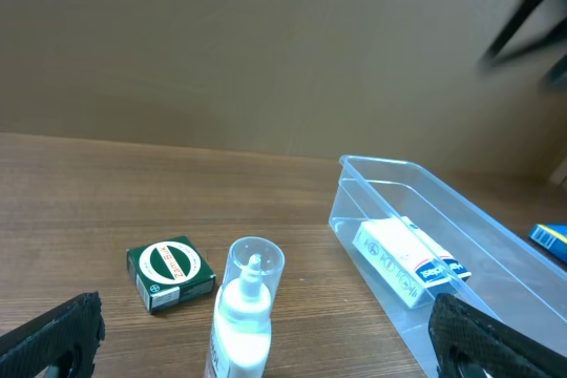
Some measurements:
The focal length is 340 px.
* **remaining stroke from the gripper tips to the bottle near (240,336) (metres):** 0.056
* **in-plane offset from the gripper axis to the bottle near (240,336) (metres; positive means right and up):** -0.013, -0.076
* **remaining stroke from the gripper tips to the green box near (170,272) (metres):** 0.176
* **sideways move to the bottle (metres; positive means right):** -0.013
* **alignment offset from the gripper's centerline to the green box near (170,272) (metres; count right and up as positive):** -0.089, -0.133
